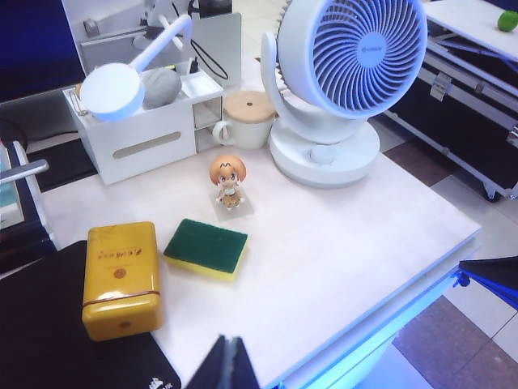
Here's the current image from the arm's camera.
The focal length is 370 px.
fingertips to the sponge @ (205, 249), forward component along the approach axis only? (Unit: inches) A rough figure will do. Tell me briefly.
14 inches along the approach axis.
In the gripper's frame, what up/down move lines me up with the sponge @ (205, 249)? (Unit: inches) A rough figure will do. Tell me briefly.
It's 9 inches down in the gripper's frame.
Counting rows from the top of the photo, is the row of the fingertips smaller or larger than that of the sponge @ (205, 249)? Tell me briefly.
The row number is larger for the fingertips.
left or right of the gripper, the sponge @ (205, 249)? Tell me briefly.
Confirmed: left.
